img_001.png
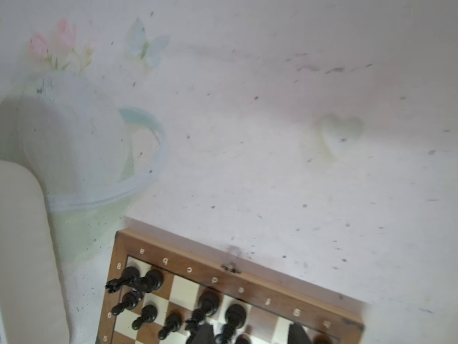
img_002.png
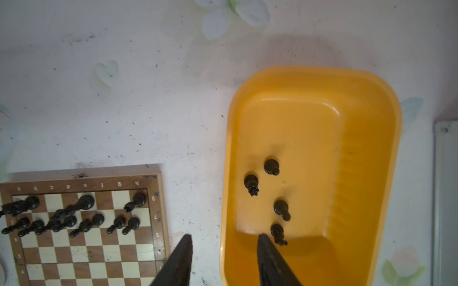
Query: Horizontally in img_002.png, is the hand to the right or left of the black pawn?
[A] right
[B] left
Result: A
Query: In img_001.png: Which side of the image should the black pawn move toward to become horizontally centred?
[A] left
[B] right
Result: B
